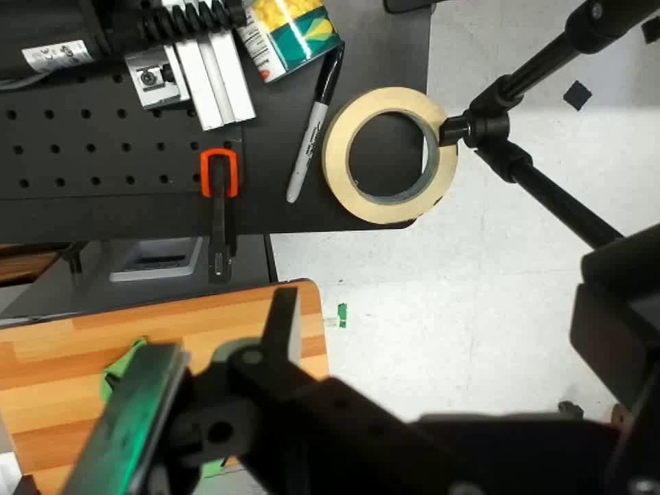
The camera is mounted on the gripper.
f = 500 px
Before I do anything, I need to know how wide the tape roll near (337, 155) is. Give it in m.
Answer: 0.100 meters.
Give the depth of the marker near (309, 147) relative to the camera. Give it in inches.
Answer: 15.5 inches.
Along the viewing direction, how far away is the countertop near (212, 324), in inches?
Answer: 24.4 inches.
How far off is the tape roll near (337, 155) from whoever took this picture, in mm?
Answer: 394 millimeters.
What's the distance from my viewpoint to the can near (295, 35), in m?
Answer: 0.345 meters.
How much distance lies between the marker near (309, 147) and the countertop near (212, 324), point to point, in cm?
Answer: 31.5 centimeters.
